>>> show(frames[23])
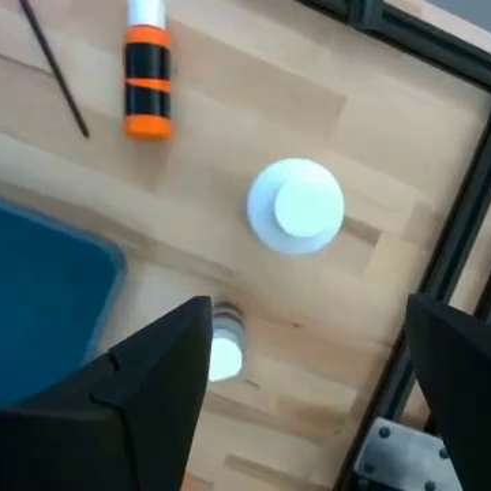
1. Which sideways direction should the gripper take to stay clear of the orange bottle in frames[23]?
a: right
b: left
a: right
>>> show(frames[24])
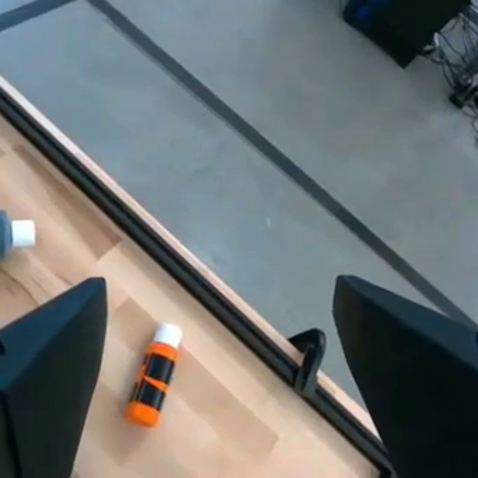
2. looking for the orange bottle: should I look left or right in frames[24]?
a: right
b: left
b: left
